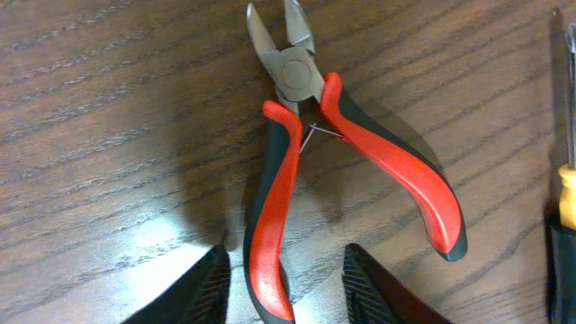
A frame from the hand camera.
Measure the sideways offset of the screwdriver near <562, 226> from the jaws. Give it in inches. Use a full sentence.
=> Seen from the wrist camera, the screwdriver near <562, 226> is offset from the fingertips by 4.3 in right.
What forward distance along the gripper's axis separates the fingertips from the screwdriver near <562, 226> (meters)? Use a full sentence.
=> Ignoring sideways offset, the screwdriver near <562, 226> is ahead of the fingertips along the gripper's axis by 0.022 m.
